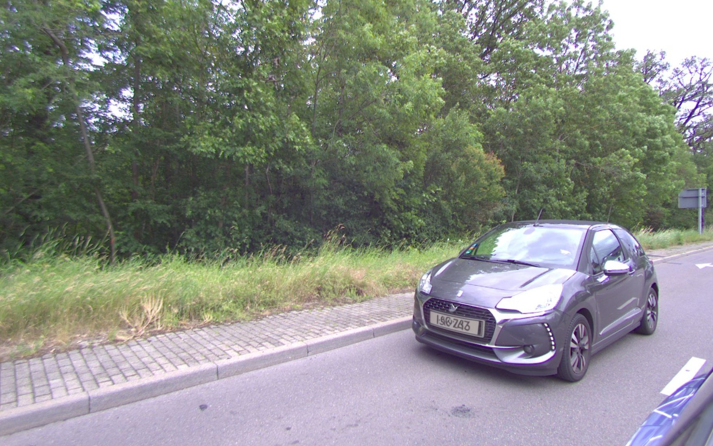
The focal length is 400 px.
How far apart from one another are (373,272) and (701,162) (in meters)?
55.7

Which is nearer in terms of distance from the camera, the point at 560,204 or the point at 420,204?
the point at 420,204

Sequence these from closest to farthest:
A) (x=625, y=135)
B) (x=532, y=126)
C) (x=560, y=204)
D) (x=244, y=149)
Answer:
(x=244, y=149)
(x=532, y=126)
(x=560, y=204)
(x=625, y=135)

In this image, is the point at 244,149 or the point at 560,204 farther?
the point at 560,204

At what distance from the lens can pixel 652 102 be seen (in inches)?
1087

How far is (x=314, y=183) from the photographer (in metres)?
12.9

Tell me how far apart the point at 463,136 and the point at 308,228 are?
30.4 feet

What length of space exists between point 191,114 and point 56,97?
282 centimetres

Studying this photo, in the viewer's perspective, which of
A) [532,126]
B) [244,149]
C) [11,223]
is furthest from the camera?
[532,126]

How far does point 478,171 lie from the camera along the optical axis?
53.2ft

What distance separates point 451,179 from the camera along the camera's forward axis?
16.7 metres

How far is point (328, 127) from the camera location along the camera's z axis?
14.6m

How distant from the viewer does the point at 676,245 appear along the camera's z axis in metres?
20.9

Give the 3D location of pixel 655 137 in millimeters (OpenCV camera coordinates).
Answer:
(18444, -5080, 25196)

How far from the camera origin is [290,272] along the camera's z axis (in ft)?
24.6

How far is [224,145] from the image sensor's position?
33.6 ft

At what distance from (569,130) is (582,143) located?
3.84 meters

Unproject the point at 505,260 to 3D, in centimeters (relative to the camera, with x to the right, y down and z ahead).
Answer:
(163, 39, 444)

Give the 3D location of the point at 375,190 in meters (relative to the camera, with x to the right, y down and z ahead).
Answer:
(0.63, -1.09, 13.81)

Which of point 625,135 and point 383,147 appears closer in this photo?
point 383,147

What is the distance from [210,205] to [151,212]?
97.4 inches

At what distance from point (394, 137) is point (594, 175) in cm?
1783

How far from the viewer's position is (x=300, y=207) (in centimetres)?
1374
